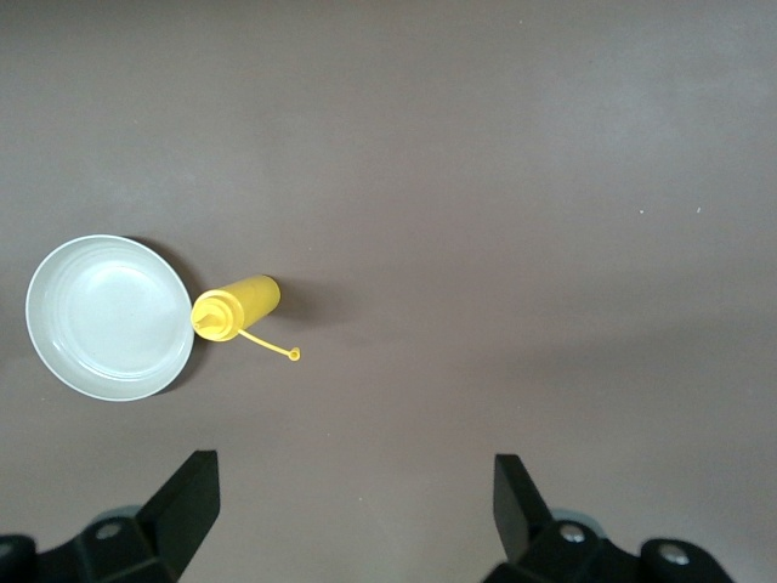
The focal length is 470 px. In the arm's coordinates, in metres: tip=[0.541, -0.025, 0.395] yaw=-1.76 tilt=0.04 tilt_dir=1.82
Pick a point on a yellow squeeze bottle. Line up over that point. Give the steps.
Yellow squeeze bottle: at (225, 310)
Going straight down, the gripper lands at: (389, 300)
Error right in the picture ≈ -0.143 m
Error up in the picture ≈ 0.012 m, ignoring height (the point only appears below the landing spot because of the viewpoint)
Picture right, in the arm's axes = (cos(yaw), sin(yaw)) = (cos(-1.76), sin(-1.76)) = (-0.188, -0.982)
Picture up, in the arm's axes = (-sin(yaw), cos(yaw)) = (0.982, -0.188)
Move = error right × picture right + error up × picture up = -0.143 × (-0.188, -0.982) + 0.012 × (0.982, -0.188) = (0.039, 0.138) m
Target = tip + move = (0.541, -0.025) + (0.039, 0.138) = (0.580, 0.113) m
Distance to move = √(0.039² + 0.138²) = 0.143 m
Lined up before moving (within 0.02 m)? 0.143 ≥ 0.02, so no
